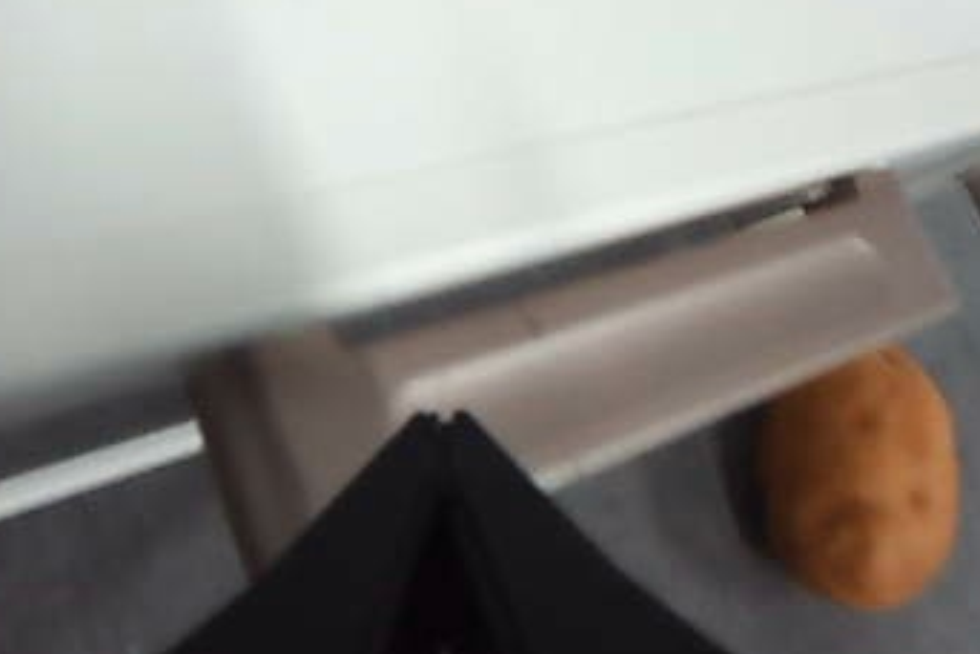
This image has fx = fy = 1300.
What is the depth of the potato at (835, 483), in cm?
40.9
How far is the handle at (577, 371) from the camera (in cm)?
16.2
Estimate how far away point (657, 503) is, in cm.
41.8
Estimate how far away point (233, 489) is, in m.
0.14
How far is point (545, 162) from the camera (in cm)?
15.6
